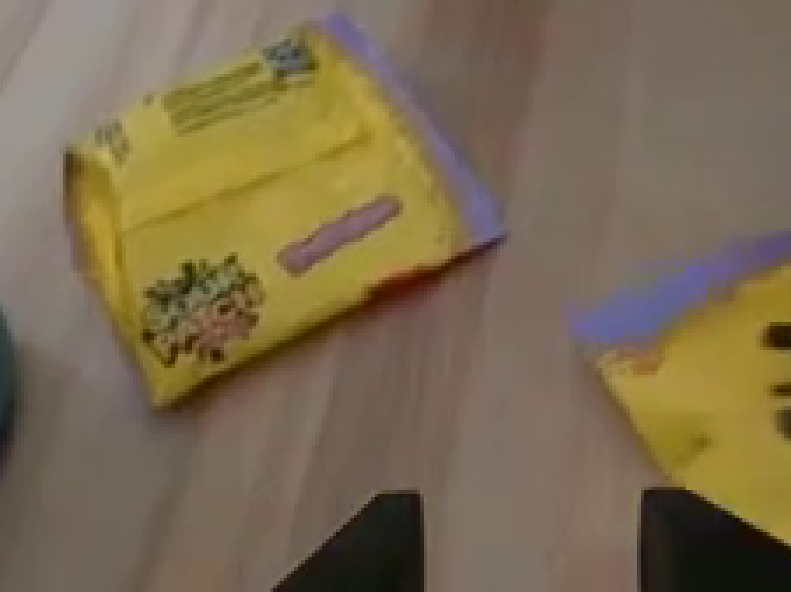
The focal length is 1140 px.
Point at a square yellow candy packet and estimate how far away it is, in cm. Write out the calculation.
Location: (271, 194)
Edge pixels: (95, 282), (424, 119)
Span in the image = √((424 − 95)² + (282 − 119)²) = 367 px
Physical span ≈ 7.2 cm
Depth = focal length × physical span / span in the image = 1140 × 7.2 / 367 = 22.4 cm
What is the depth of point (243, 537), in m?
0.187
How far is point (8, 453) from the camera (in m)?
0.215
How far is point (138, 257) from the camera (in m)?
0.218
